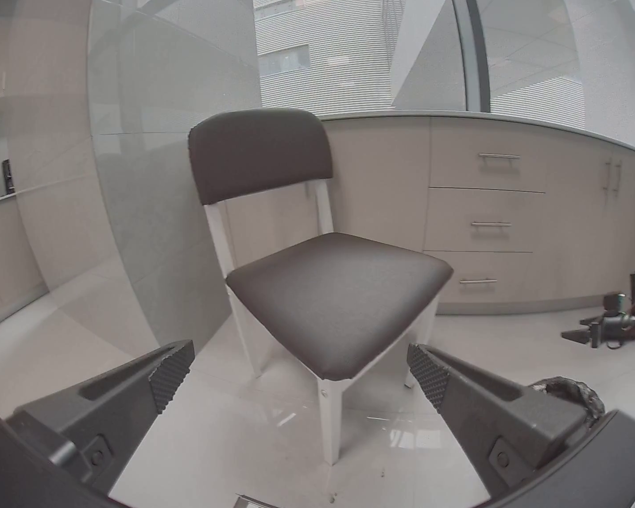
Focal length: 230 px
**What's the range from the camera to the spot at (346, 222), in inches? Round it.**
32 in, roughly.

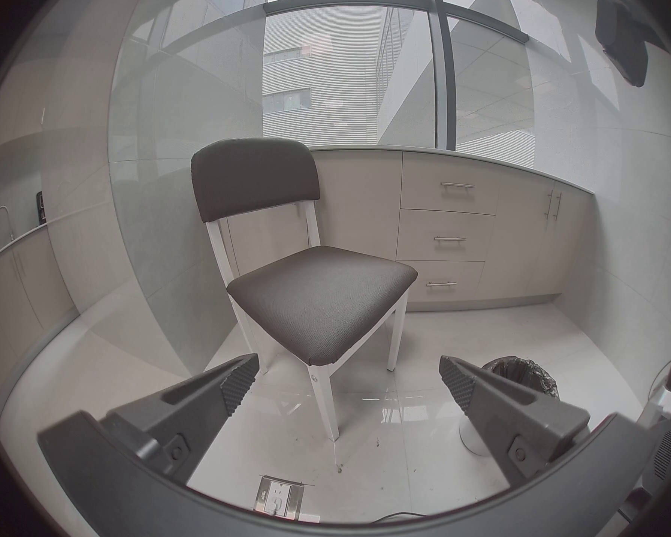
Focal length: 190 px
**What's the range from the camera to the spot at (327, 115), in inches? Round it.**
39 in, roughly.

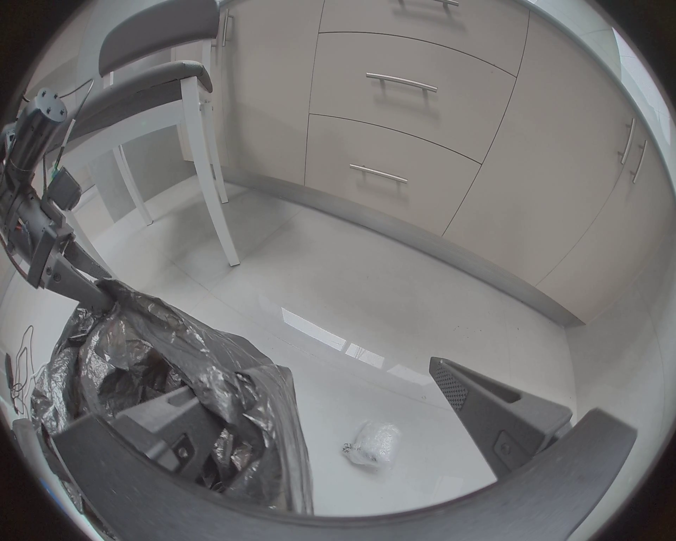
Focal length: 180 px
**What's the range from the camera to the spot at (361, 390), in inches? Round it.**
12 in, roughly.

